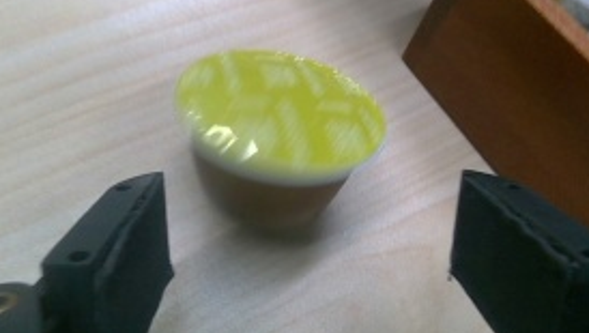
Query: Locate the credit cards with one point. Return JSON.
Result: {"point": null}
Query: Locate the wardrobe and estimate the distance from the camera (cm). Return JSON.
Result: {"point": null, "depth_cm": null}
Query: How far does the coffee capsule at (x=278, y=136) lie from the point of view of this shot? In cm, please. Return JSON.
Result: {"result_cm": 11.6}
